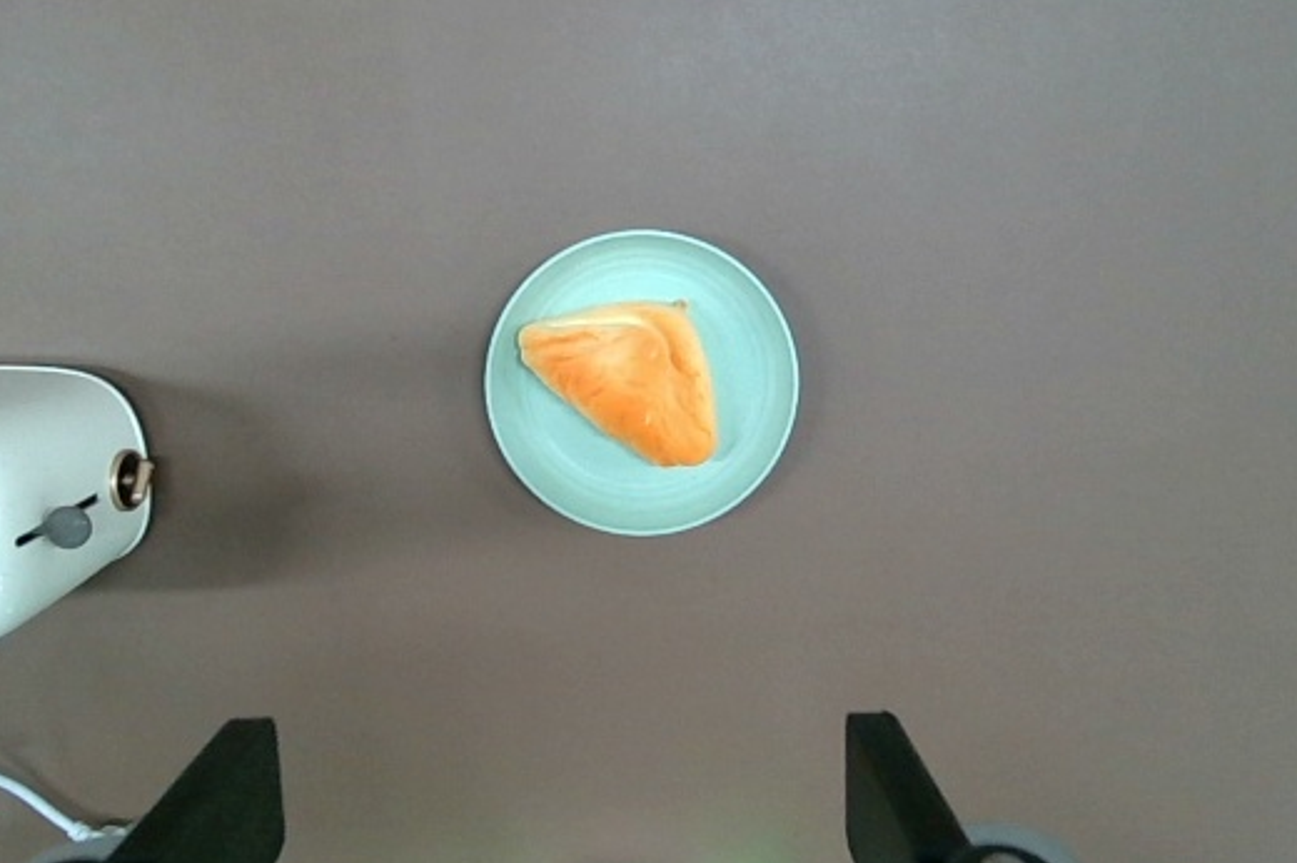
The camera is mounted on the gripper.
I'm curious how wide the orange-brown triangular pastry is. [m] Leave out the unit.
0.098
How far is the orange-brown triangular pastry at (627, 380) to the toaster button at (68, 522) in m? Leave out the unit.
0.320
